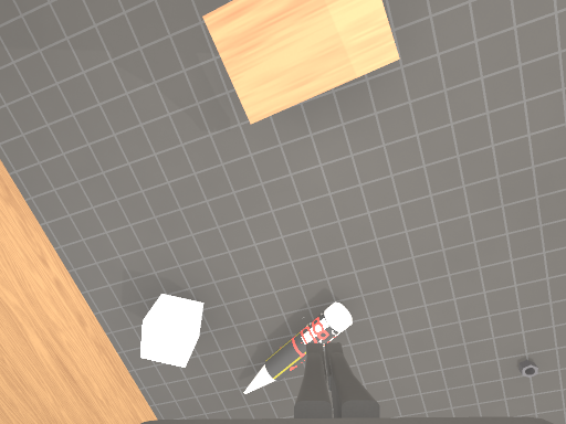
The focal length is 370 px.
Operator: How deep is the nut seen at (x=525, y=369) relative to the fingertips, in the gripper's pointing direction? Measure in centimeters. Answer in JSON.
Robot: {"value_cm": 8.4}
Operator: How far is the cube seen at (x=171, y=330) displaced sideways from the gripper fingers? Measure in centimeters. Answer in JSON. Use signs: + is right.
Robot: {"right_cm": -8.8}
Operator: Before grasping the spot at pixel (x=192, y=112), what lateral and vertical alignment move is needed? Measure in centimeters. Answer in JSON. Use signs: + is right and down.
Robot: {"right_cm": -7.0, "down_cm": -8.9}
